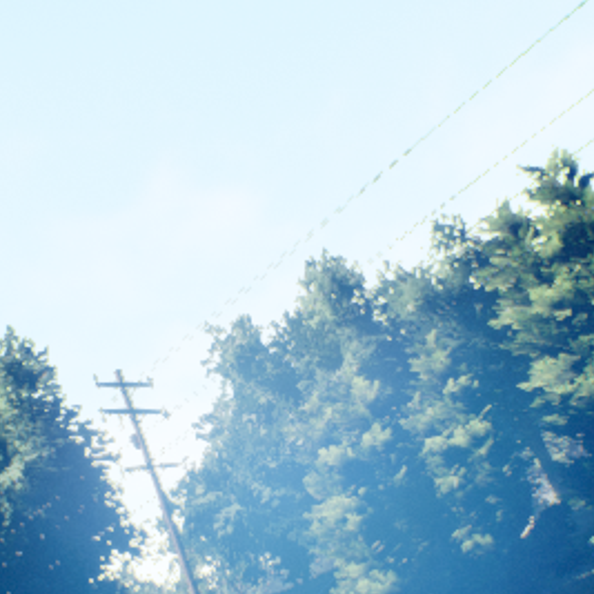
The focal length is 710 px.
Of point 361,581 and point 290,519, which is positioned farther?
point 290,519

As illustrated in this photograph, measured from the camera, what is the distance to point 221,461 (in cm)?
5331

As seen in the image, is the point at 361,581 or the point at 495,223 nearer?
the point at 361,581

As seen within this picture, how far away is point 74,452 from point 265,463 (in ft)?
42.8

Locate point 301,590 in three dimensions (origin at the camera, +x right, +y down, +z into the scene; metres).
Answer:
(0.23, 17.90, 40.47)

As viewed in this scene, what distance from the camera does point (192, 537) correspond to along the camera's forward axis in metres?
50.0

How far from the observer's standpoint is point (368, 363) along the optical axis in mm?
47577

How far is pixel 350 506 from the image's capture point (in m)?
28.5

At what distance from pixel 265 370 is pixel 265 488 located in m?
8.86

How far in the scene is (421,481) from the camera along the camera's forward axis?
3345 cm

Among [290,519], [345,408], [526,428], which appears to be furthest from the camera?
[526,428]

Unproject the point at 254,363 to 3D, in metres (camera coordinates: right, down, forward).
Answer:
(-3.27, 5.46, 52.50)

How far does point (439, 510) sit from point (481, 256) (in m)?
51.2

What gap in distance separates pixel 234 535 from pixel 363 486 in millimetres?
22405

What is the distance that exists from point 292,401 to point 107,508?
47.4ft

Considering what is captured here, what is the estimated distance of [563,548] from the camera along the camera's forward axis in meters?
40.4

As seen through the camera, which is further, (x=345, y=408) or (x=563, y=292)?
(x=563, y=292)

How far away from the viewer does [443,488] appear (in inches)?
1437

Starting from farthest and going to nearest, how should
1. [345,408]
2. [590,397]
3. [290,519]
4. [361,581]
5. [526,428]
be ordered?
[526,428]
[290,519]
[590,397]
[345,408]
[361,581]

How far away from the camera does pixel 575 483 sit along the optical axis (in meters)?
43.2

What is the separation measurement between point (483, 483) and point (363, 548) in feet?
47.9

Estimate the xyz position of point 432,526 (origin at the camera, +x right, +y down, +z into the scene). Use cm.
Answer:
(613, 1071, 3160)

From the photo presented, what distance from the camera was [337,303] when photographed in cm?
5019
